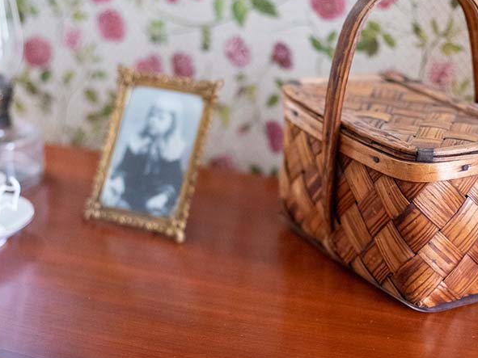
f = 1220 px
The physical width of the framed photograph located at x=153, y=151 comes out to 10.8 cm.
From the wooden basket rim located at x=411, y=150 to the woven wicker basket located at x=413, y=176 it is 2.5 cm.
End to end, the framed photograph located at x=153, y=151 spans about 17.0 cm.
The distance from the basket lid located at x=416, y=120 to the framed photograph located at x=153, y=151 is 30.8 cm.
